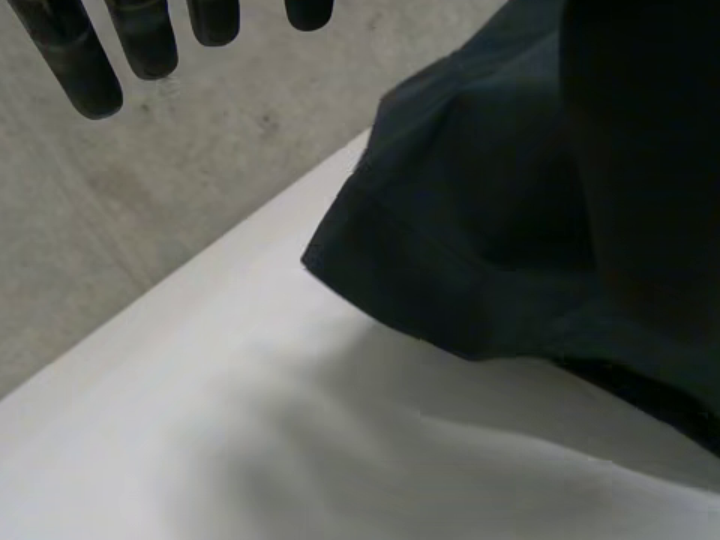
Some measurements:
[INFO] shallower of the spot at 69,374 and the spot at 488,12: the spot at 69,374
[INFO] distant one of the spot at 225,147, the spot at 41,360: the spot at 225,147
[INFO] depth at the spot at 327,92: 69.7 cm
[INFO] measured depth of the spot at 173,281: 55.8 cm
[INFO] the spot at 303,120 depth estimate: 67.9 cm
